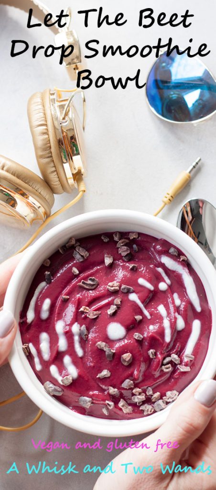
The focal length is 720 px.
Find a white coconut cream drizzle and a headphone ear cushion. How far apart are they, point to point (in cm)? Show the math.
White coconut cream drizzle: pixel (185, 280), depth ≈ 47.9 cm
Headphone ear cushion: pixel (46, 142), depth ≈ 51.2 cm
Difference in the image plane ≈ 13.5 cm
Depth difference = 51.2 − 47.9 = 3.3 cm
Total distance = √(difference in the image plane² + depth difference²) = √(13.5² + 3.3²) = 13.9 cm
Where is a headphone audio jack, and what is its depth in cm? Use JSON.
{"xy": [178, 185], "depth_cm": 54.9}
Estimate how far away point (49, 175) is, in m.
0.522
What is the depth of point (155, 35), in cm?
56.9
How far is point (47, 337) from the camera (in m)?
0.479
